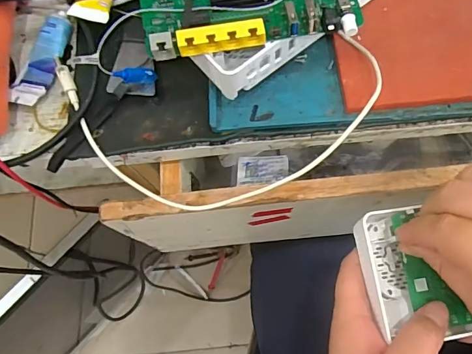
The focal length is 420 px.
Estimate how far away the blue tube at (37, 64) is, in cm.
33.6
